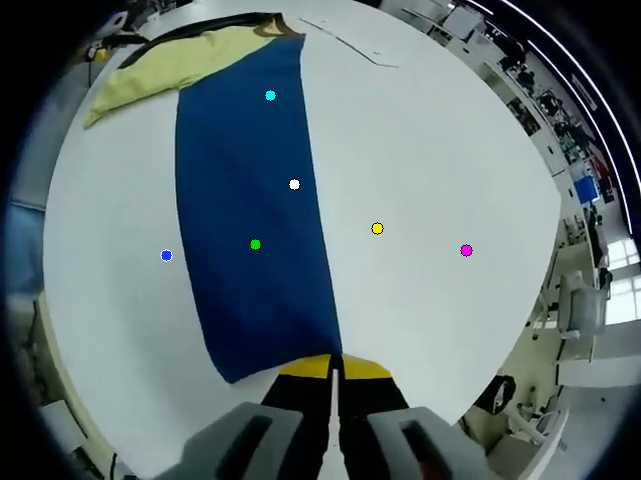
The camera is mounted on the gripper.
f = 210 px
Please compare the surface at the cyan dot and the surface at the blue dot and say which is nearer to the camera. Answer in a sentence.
That's the surface at the blue dot.

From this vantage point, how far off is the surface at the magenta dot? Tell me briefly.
Maybe 17.6 cm.

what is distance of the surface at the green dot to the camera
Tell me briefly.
About 12.9 cm.

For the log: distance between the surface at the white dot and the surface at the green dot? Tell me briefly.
5.2 cm

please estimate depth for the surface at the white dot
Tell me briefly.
Somewhere near 14.4 cm.

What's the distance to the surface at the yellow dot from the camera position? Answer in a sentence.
I'd estimate 15.5 cm.

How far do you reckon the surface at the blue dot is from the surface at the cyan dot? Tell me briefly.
Close to 16.9 cm.

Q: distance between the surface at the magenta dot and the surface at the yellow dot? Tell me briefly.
About 9.9 cm apart.

